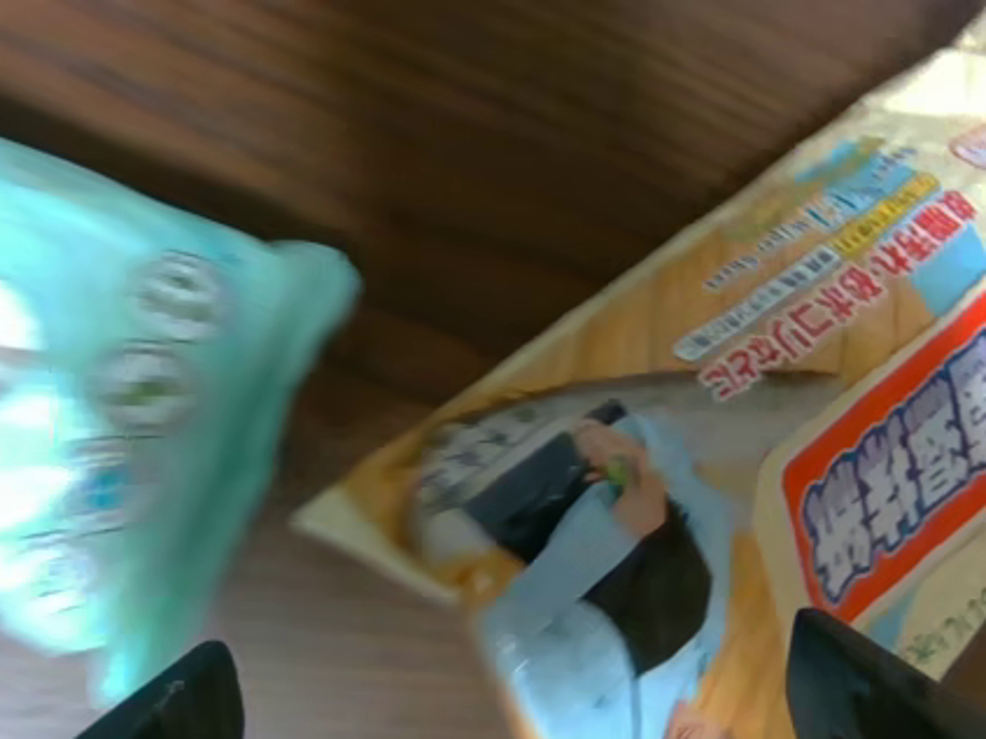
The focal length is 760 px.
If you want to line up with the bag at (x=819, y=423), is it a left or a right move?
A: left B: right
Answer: B
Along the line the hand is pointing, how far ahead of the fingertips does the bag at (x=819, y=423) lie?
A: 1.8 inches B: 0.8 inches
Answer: A
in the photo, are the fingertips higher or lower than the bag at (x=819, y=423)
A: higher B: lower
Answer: B
